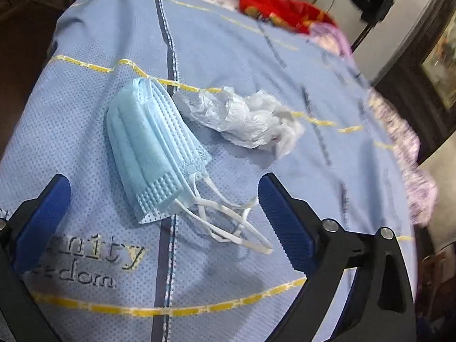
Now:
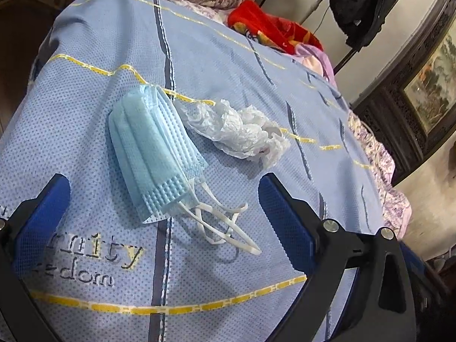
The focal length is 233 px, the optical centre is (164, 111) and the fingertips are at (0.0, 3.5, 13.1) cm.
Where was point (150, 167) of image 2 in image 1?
[142, 165]
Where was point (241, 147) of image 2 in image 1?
[249, 135]
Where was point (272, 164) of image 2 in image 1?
[285, 153]
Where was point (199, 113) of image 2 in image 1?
[201, 103]
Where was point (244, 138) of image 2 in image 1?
[251, 126]
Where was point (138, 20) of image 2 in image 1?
[138, 14]
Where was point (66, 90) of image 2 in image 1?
[64, 92]
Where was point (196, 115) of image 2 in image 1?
[199, 105]
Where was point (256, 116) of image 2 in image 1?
[265, 101]
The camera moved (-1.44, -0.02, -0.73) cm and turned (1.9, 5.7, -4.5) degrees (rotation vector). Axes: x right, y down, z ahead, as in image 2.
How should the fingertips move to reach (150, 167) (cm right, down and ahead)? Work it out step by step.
In image 1: (142, 165)
Lens distortion: small
Corrected for the turn = (142, 165) rotated by (-1.9, -5.7, 4.5) degrees = (113, 171)
Shift in x = 113 - 150 = -37 px
Pixels from centre = 113 - 164 = -51 px
Depth = (focal length * move right - pixels from centre * move ahead) / shift = (233 * (-1.44) - (-51) * (-0.73)) / (-37) = (-335.52 - 37.23) / (-37) = -372.75 / (-37) = 10.1 cm
Right of the camera = (x - centre x) * depth / focal length = (150 - 164) * 10.1 / 233 = -0.6 cm
Down from the camera = (y - centre y) * depth / focal length = (167 - 111) * 10.1 / 233 = 2.4 cm
From the fingertips = (right, down, depth) - fingertips = (-0.6, 2.4, 10.1) - (0.0, 3.5, 13.1) = (-0.6, -1.1, -3.0) cm
Between the fingers? maybe
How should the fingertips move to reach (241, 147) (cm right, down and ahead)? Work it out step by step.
In image 1: (249, 135)
Lens distortion: small
Corrected for the turn = (249, 135) rotated by (-1.9, -5.7, 4.5) degrees = (222, 148)
Shift in x = 222 - 241 = -19 px
Pixels from centre = 222 - 164 = 58 px
Depth = (focal length * move right - pixels from centre * move ahead) / shift = (233 * (-1.44) - 58 * (-0.73)) / (-19) = (-335.52 - (-42.34)) / (-19) = -293.18 / (-19) = 15.4 cm
Right of the camera ≈ 5.4 cm
Down from the camera ≈ 2.5 cm
From the fingertips = (right, down, depth) - fingertips = (5.4, 2.5, 15.4) - (0.0, 3.5, 13.1) = (5.4, -1.0, 2.3) cm
Between the fingers? no
